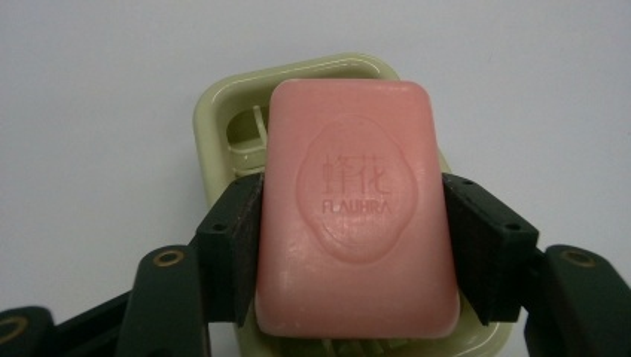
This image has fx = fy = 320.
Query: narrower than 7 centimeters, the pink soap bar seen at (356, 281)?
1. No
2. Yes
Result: 2. Yes
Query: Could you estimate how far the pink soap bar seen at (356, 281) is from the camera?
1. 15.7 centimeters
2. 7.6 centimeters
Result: 2. 7.6 centimeters
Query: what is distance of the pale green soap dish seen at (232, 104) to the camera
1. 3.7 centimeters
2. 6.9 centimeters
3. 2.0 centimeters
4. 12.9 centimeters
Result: 4. 12.9 centimeters
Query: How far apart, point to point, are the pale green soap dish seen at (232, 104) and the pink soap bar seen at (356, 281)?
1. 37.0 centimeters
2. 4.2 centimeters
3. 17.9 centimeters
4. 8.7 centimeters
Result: 4. 8.7 centimeters
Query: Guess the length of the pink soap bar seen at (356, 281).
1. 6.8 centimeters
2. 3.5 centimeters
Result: 1. 6.8 centimeters
